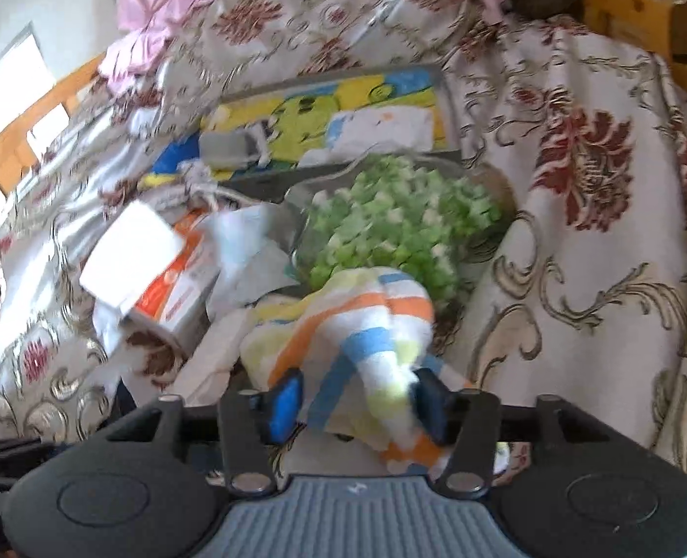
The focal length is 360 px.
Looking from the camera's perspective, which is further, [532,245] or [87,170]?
[87,170]

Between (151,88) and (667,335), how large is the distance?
0.828 meters

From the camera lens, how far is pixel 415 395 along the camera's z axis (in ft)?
0.368

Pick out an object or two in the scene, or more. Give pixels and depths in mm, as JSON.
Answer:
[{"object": "pastel striped terry towel", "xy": [355, 326], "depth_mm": 127}]

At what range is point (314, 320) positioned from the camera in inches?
5.48

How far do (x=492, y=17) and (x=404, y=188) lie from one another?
1.740ft

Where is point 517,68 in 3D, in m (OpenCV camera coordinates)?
(0.244, -0.304, 0.414)

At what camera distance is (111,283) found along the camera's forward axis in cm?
24.1

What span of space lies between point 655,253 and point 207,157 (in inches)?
18.17

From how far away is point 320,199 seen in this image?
270 mm

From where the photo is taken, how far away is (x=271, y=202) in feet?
1.146

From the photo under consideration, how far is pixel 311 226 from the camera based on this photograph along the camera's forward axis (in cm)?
25.7

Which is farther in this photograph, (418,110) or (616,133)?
(418,110)

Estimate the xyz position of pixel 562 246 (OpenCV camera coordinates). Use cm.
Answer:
(16.0, -2.5, 23.1)

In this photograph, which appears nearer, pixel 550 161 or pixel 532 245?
pixel 532 245

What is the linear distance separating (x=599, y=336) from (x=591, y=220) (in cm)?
11.6

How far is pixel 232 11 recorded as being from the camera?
0.584 m

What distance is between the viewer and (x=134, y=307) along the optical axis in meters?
0.248
